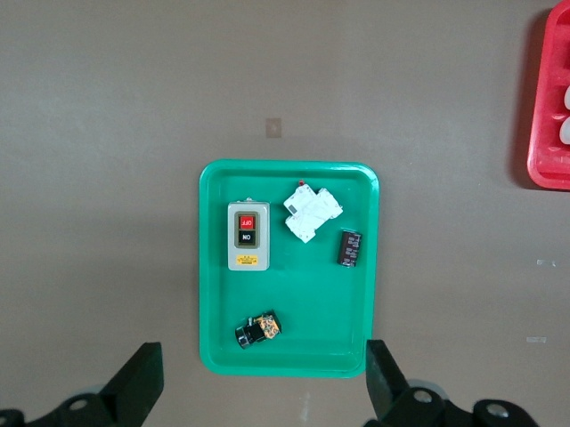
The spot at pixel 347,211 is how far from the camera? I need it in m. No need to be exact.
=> Roughly 0.53m
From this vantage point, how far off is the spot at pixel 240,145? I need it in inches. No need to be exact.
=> Roughly 21in
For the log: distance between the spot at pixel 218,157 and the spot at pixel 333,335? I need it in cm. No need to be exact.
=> Roughly 33cm
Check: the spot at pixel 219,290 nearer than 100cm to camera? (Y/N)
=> Y
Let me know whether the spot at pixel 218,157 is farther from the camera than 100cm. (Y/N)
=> N
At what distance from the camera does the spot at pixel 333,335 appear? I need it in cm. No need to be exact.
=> Roughly 55cm
